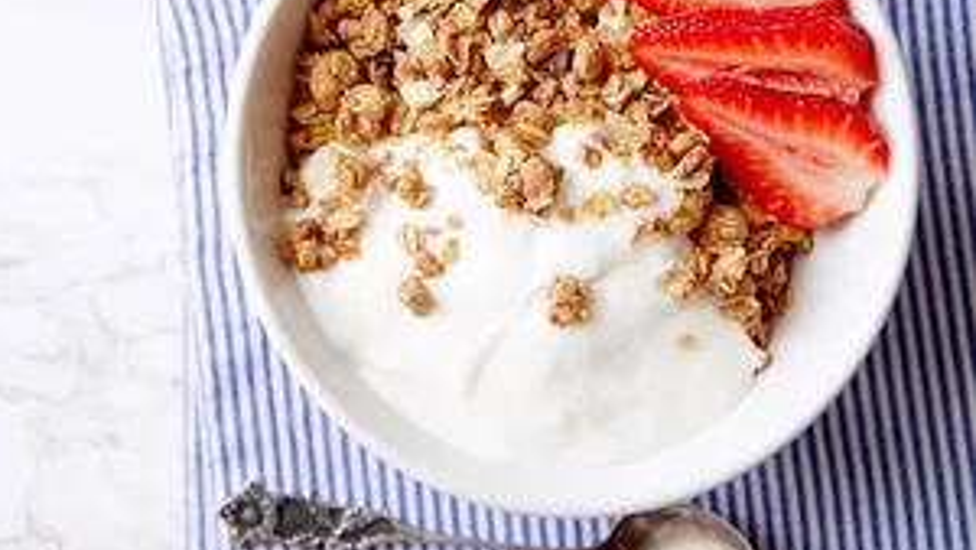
In camera coordinates, the sliced strawberry located at [762, 50] has a depth of 71 centimeters.
The overall length of the sliced strawberry located at [762, 50] works out to 5 centimeters.
